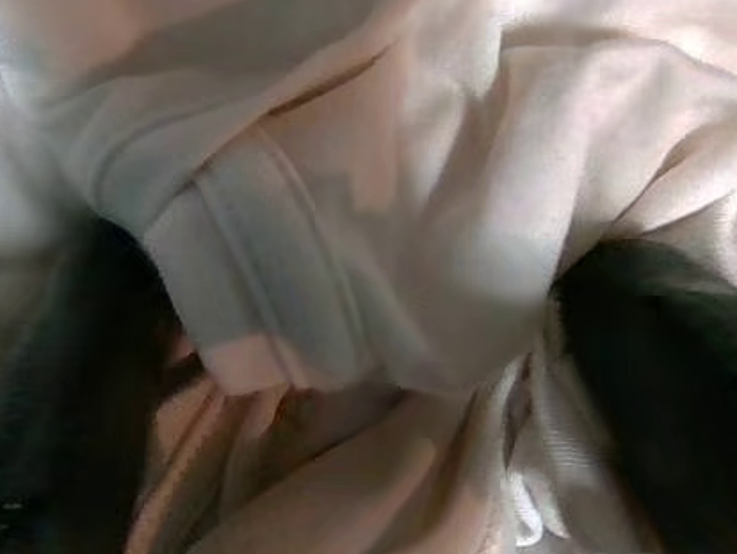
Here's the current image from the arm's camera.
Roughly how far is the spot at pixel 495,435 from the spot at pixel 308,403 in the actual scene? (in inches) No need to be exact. 1 in
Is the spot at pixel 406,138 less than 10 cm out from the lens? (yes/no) yes
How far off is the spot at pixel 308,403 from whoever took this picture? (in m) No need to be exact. 0.09 m
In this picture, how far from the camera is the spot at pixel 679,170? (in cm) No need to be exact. 9 cm
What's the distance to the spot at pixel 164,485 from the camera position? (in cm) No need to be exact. 9 cm
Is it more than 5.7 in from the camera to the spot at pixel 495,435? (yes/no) no
